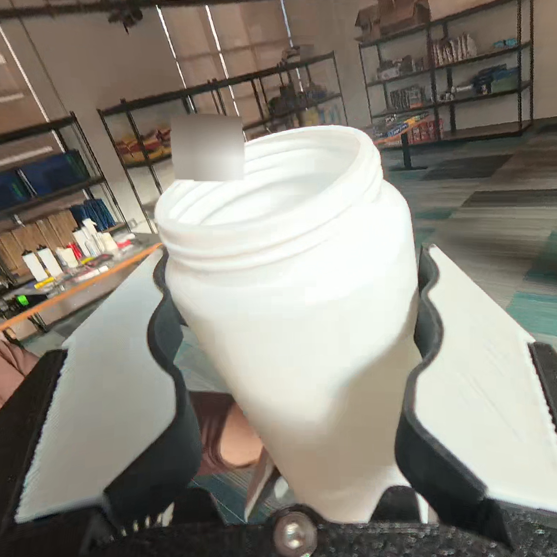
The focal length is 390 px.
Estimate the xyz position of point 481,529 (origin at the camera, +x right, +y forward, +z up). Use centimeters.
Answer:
(3.3, 6.0, -4.0)

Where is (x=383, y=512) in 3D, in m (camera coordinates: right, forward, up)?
(0.016, 0.058, -0.035)

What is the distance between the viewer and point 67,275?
106.09 inches

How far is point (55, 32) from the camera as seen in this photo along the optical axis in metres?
4.31

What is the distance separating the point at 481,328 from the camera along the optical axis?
0.300ft

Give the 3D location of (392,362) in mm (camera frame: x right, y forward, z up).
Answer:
(35, 117, -25)

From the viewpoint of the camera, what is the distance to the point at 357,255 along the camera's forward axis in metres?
0.10

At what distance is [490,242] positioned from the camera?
3.07 meters

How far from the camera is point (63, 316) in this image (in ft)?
13.61

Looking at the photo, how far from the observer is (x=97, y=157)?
4732mm

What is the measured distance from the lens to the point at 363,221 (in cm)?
9.9

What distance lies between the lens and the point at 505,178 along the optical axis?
13.857 ft

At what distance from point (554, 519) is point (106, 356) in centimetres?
8.5

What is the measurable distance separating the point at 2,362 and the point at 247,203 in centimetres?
44.5
